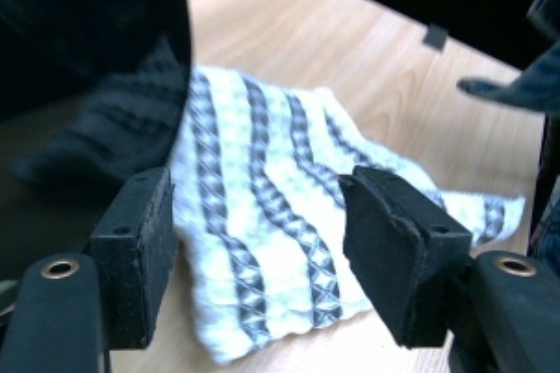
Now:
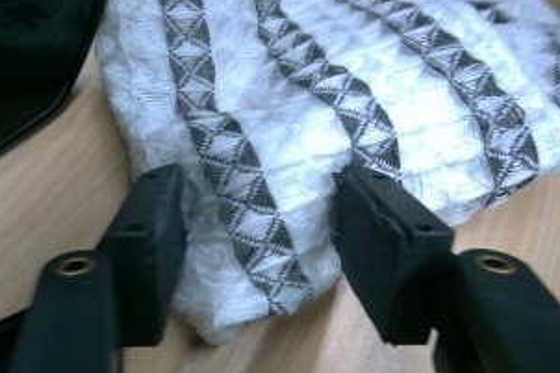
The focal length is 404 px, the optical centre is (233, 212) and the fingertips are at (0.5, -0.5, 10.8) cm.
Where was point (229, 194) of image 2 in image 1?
[243, 279]
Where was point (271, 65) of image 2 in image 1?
[259, 210]
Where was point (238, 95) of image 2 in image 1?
[240, 228]
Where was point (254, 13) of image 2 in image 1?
[249, 176]
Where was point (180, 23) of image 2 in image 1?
[209, 185]
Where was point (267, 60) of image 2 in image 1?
[257, 206]
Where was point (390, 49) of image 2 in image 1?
[328, 204]
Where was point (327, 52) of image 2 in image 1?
[291, 205]
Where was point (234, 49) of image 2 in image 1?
[238, 198]
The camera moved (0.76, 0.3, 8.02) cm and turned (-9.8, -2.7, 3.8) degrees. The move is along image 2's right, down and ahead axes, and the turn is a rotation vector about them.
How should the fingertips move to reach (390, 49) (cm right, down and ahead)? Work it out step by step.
In image 1: (328, 204)
Lens distortion: small
Without the rotation = (328, 204) rotated by (9.8, 2.7, -3.8) degrees = (347, 126)
Shift in y = 126 - 49 = 77 px
Pixels from centre = 126 - 212 = -86 px
Depth = (focal length · move down - pixels from centre · move ahead) / shift = (404 · 0.3 - (-86) · 8.02) / 77 = (121.2 - (-689.72)) / 77 = 810.92 / 77 = 10.5 cm
Right of the camera = (x - centre x) · depth / focal length = (390 - 233) · 10.5 / 404 = 4.1 cm
Down from the camera = (y - centre y) · depth / focal length = (49 - 212) · 10.5 / 404 = -4.2 cm
From the fingertips = (right, down, depth) - fingertips = (4.1, -4.2, 10.5) - (0.5, -0.5, 10.8) = (3.6, -3.7, -0.3) cm
If I closed now, would that point be between the fingertips? no
